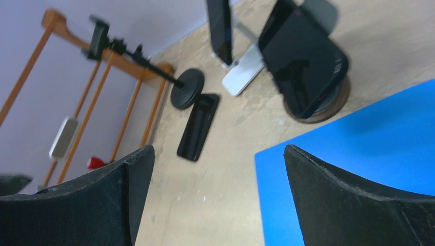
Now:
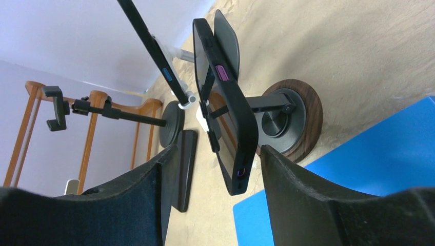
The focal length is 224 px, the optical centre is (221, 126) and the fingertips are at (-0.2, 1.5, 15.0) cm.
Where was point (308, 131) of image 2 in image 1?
[338, 99]
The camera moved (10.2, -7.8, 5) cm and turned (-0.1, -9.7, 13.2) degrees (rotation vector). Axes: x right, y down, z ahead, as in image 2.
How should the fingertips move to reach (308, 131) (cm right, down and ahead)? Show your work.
Match in image 1: (338, 99)
Lens distortion: small
With the camera's turn undone = (338, 99) rotated by (0.1, 9.7, -13.2) degrees = (380, 62)
Parallax in x = 380 - 308 = 72 px
Pixels from centre = 380 - 221 = 159 px
Depth = (focal length × move right - pixels from centre × move ahead) / parallax = (224 × 10.2 - 159 × 5) / 72 = (2284.8 - 795) / 72 = 1489.8 / 72 = 20.7 cm
Right of the camera = (x - centre x) × depth / focal length = (308 - 221) × 20.7 / 224 = 8.0 cm
Down from the camera = (y - centre y) × depth / focal length = (131 - 126) × 20.7 / 224 = 0.5 cm
Offset = (right, down, depth) - fingertips = (8.0, 0.5, 20.7) - (-0.2, 1.5, 15.0) = (8.2, -1.0, 5.7) cm
Would closing now pinch that exact spot? no
